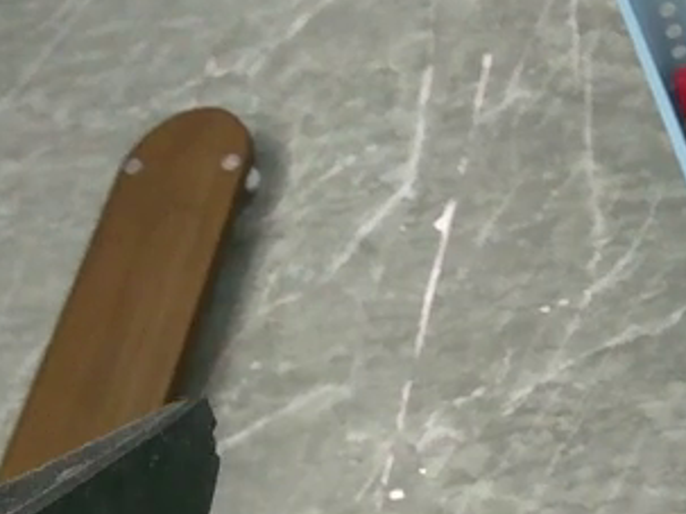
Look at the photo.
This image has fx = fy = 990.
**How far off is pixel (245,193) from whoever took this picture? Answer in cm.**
Depth: 63.2 cm.

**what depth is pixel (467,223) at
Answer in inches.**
22.1 in or so.

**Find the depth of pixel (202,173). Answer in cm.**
It's about 64.6 cm away.

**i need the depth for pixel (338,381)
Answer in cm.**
Around 54.7 cm.

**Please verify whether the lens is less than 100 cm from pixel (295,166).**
yes

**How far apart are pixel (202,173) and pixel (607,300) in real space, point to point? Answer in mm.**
279 mm

